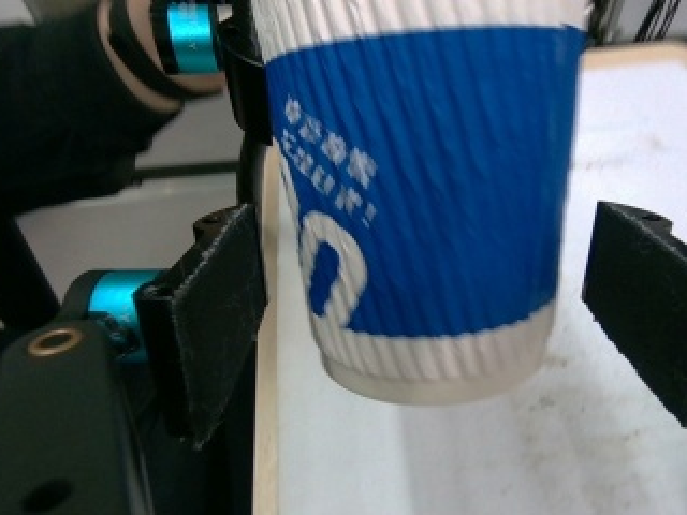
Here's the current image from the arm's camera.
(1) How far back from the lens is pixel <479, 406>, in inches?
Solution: It's roughly 10.8 inches from the lens.
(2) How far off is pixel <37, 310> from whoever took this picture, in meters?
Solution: The depth is 0.495 meters.
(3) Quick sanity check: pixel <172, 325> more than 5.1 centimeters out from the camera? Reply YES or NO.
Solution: YES
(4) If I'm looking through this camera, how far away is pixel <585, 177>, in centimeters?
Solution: Approximately 41.2 centimeters.
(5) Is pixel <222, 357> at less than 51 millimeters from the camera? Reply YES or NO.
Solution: NO
